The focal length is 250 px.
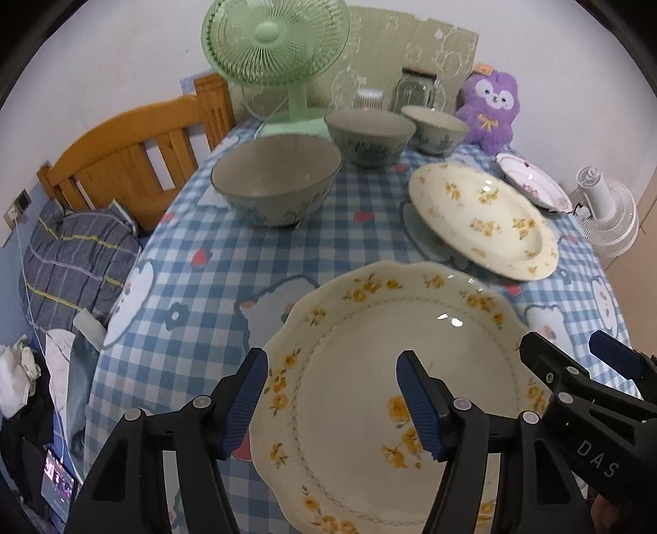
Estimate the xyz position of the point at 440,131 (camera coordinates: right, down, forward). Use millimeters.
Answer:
(166, -235, 304)

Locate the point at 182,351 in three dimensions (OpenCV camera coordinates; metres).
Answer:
(-0.126, 0.055, 0.183)

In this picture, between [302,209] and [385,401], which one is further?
[302,209]

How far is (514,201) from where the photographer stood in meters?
0.270

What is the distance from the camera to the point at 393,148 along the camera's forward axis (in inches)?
11.00

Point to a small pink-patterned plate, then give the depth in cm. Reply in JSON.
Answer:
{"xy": [533, 180], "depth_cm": 35.3}

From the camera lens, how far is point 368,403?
0.157 m

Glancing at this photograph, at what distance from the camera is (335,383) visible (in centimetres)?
16.3

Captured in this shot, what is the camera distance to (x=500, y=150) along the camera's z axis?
403mm

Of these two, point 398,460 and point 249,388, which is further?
point 398,460

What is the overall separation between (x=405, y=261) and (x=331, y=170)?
0.112m

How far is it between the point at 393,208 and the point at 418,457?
0.837 ft

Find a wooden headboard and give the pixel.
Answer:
(123, 163)

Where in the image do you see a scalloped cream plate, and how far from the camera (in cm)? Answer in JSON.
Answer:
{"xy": [370, 350], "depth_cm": 17.7}

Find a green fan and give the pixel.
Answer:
[275,37]

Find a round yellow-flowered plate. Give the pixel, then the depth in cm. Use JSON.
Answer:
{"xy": [483, 218], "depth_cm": 27.2}

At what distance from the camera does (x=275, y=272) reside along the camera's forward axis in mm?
229

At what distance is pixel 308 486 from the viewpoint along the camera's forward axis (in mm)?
115

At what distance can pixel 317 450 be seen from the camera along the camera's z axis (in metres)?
0.134

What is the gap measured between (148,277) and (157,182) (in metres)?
0.613

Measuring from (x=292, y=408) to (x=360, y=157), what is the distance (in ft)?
0.974

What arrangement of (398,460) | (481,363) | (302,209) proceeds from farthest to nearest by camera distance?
(302,209) > (481,363) > (398,460)
